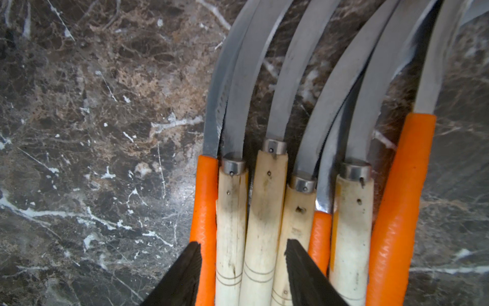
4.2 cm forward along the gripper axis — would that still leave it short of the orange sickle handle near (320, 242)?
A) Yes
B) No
B
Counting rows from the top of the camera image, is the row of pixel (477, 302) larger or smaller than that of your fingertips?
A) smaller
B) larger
B
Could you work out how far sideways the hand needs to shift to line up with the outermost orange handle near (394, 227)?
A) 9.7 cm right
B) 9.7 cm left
A
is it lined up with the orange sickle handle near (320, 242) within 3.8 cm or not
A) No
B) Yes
A
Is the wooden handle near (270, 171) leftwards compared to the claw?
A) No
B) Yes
A
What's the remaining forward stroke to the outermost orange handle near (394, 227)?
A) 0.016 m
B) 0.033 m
A
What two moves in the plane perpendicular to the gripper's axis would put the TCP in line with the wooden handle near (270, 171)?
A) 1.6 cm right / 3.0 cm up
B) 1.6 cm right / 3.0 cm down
A
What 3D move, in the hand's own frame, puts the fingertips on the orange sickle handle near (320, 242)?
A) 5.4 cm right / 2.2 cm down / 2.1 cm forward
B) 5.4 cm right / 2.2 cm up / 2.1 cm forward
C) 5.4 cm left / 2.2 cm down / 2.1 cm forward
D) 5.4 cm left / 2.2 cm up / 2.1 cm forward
A
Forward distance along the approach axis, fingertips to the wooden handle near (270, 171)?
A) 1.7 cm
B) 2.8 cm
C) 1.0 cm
B
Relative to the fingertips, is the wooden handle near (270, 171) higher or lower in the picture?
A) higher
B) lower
A
